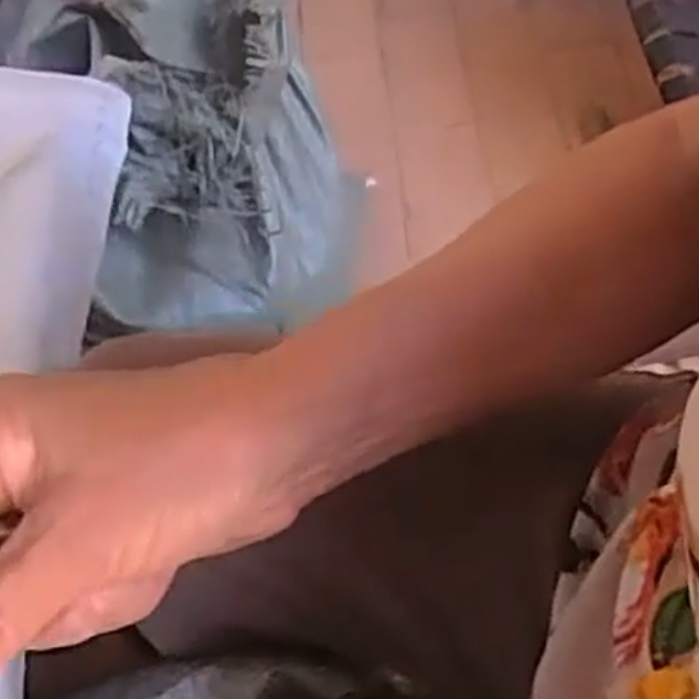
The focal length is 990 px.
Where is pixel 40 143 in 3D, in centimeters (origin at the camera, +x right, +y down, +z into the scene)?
(-15.7, -10.8, 53.2)

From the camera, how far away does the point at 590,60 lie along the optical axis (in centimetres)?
138.5

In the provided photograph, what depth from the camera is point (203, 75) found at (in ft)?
2.59

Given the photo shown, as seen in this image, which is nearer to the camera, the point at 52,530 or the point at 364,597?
the point at 52,530

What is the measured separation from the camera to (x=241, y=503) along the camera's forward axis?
28.5 cm

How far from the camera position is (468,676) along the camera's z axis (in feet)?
1.48

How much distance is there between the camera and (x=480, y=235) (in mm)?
350

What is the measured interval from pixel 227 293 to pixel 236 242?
44 millimetres

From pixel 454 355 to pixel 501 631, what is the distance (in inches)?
6.77

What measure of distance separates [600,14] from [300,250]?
0.80 meters

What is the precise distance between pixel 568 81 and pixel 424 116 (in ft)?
0.71

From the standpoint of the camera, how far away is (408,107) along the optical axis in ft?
4.51

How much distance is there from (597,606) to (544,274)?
11.5 cm

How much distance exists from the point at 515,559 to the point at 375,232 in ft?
2.78

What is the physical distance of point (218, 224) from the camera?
867 millimetres

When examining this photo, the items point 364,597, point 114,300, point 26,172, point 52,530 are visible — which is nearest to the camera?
point 52,530

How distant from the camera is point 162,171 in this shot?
2.537 feet

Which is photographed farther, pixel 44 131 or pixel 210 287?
pixel 210 287

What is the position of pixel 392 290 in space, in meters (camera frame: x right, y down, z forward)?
(0.015, -0.021, 0.335)

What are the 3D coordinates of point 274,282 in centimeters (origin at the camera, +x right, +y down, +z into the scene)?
(-6.3, -6.1, 89.1)

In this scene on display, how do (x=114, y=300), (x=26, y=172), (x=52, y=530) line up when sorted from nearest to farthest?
(x=52, y=530)
(x=26, y=172)
(x=114, y=300)

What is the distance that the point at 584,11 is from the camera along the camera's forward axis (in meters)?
1.46
